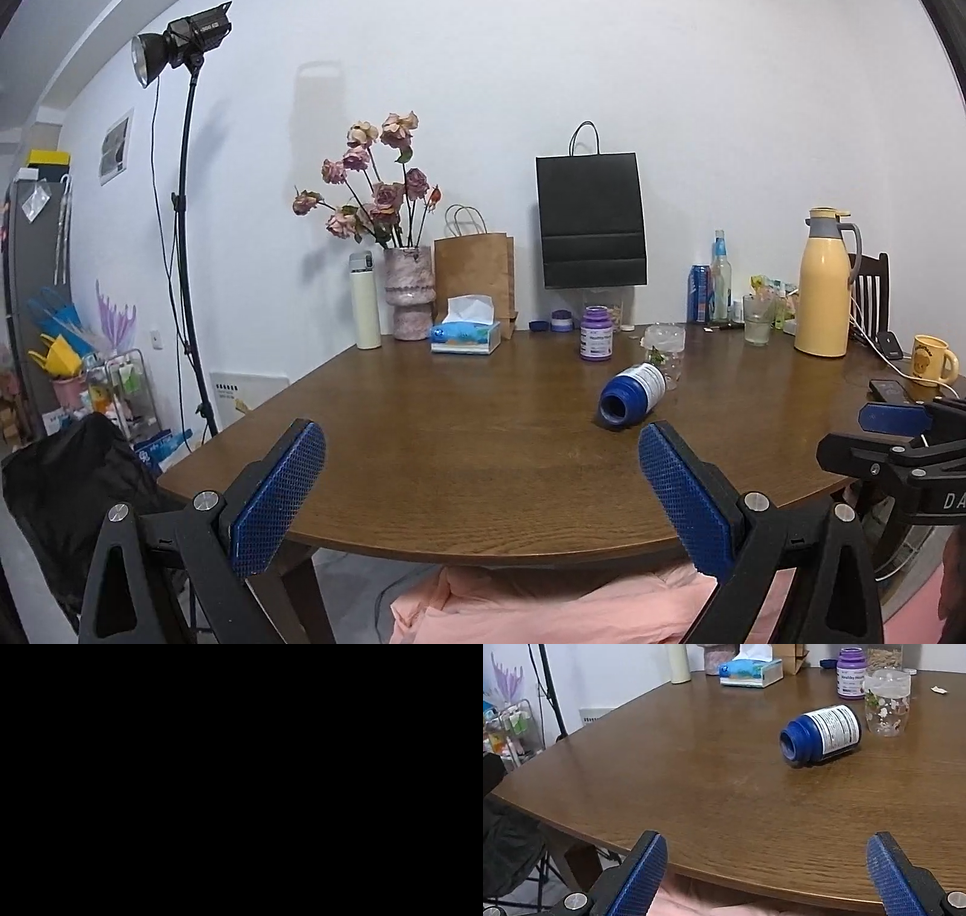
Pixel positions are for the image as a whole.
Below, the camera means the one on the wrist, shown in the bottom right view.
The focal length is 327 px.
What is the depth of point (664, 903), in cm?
30.5
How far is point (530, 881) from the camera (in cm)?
113.7
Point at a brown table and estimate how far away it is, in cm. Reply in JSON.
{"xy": [931, 800], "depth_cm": 32.1}
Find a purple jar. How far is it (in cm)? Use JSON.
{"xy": [850, 672], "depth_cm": 62.0}
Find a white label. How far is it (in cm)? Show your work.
Pixel: (827, 734)
Endpoints: (828, 707), (843, 748)
Apparent size = √((843 - 828)² + (748 - 707)²) = 44 px
True size ≈ 5.5 cm
Depth = focal length × true size / apparent size = 327 × 5.5 / 44 = 40.9 cm
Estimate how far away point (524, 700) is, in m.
1.620
